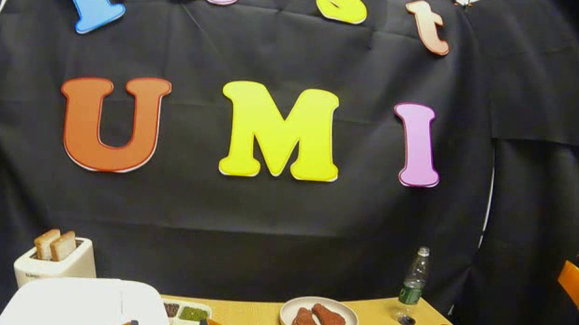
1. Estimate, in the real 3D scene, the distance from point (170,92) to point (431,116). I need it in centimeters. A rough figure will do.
82 cm
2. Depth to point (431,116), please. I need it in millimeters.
915 mm
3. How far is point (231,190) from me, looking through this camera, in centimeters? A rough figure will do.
78 cm
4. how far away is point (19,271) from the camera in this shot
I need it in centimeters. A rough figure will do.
34 cm
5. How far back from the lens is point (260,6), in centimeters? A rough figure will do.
82 cm
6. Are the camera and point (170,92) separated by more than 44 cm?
yep
